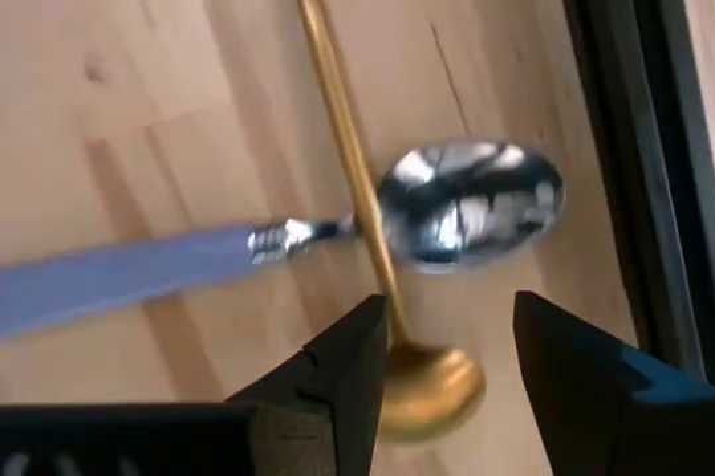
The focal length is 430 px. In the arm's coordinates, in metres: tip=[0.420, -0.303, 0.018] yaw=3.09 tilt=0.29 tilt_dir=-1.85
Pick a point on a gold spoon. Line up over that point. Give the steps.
Gold spoon: pixel (434, 375)
Spot straight below the gripper: (440, 292)
Offset right in the picture ≈ -0.003 m
Offset up in the picture ≈ -0.023 m
Picture right, in the arm's axes = (cos(yaw), sin(yaw)) = (cos(3.09), sin(3.09)) = (-0.999, 0.052)
Picture up, in the arm's axes = (-sin(yaw), cos(yaw)) = (-0.052, -0.999)
Move = offset right × picture right + offset up × picture up = -0.003 × (-0.999, 0.052) + (-0.023) × (-0.052, -0.999) = (0.004, 0.023) m
Target = tip + move = (0.420, -0.303) + (0.004, 0.023) = (0.424, -0.280) m
Distance to move = √(0.004² + 0.023²) = 0.023 m
Lined up to begin with (within 0.02 m)? 0.023 ≥ 0.02, so no
